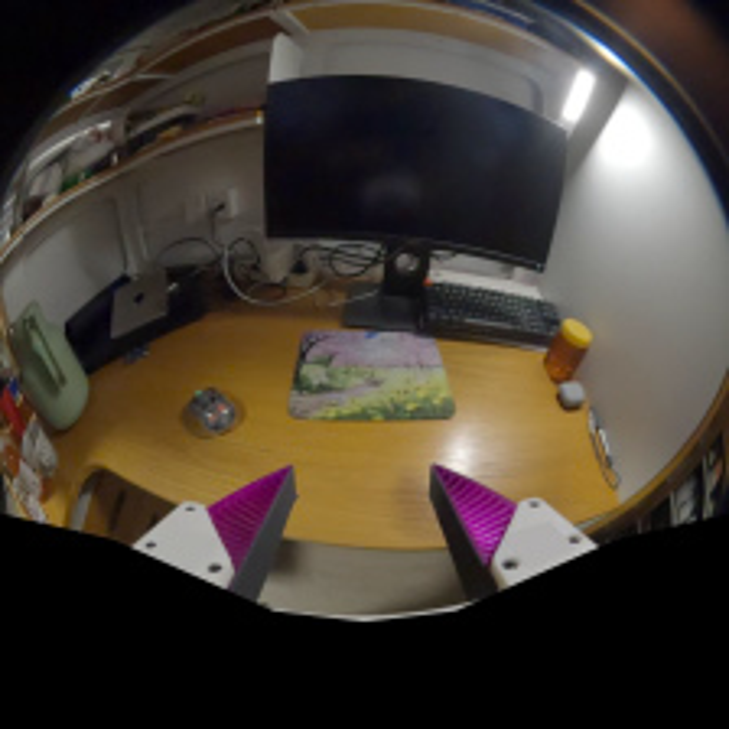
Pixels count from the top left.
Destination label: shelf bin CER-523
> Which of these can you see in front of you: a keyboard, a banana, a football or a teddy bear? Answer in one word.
Keyboard
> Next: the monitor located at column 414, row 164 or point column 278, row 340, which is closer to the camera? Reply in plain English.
The monitor located at column 414, row 164 is nearer.
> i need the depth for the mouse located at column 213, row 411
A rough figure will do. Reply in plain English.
I'd say 38 centimeters.
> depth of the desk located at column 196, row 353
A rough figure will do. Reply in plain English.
The depth is 51 centimeters.
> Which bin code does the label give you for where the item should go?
CER-523
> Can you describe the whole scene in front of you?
I'm looking at a wooden desk set against a wall, with a large dark screen at the back and a keyboard beside its stand. A mat with a flowery landscape lies in the middle, with a few small items around it and a green jug-like container on the left. Tangled cables run along the back, and shelves sit above on the left.
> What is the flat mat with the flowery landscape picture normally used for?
Moving a computer mouse on
